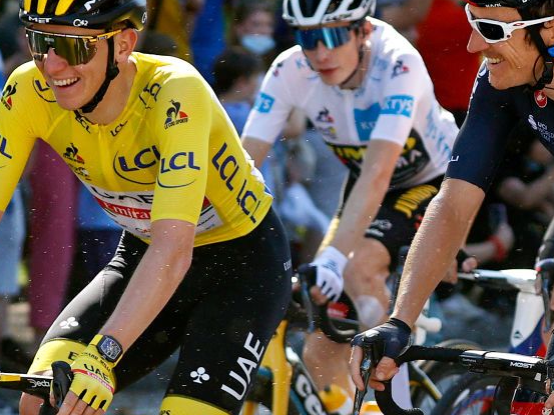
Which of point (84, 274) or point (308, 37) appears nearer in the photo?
point (308, 37)

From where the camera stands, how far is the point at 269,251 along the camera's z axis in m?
9.17

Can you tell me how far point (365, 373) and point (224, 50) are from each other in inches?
373

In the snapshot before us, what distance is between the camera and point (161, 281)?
25.8 ft

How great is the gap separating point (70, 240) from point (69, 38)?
9.00 m

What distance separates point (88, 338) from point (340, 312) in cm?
338

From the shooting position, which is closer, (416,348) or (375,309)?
(416,348)

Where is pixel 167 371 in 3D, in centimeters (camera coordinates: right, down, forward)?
(-66, 100, 1802)

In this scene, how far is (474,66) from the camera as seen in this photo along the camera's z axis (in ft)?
62.9

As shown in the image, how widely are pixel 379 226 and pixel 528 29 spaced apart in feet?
13.3

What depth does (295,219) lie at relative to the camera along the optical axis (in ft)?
61.6

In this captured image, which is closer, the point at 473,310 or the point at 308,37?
the point at 308,37

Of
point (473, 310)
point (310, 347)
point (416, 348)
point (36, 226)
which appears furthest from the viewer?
point (473, 310)

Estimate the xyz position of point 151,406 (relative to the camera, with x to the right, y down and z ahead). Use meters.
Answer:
(-0.71, 1.13, 16.84)

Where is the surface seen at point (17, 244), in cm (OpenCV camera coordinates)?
(-142, 20, 1627)

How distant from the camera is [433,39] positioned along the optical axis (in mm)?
19245

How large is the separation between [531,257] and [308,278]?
9.84 meters

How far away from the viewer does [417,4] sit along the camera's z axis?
63.3ft

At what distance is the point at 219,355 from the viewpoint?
859 centimetres

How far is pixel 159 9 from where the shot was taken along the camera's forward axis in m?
17.9

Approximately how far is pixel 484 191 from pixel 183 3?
9.45m

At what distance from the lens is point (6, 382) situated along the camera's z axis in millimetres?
7261

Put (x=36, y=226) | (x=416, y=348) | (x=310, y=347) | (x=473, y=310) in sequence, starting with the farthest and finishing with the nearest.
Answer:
(x=473, y=310) → (x=36, y=226) → (x=310, y=347) → (x=416, y=348)
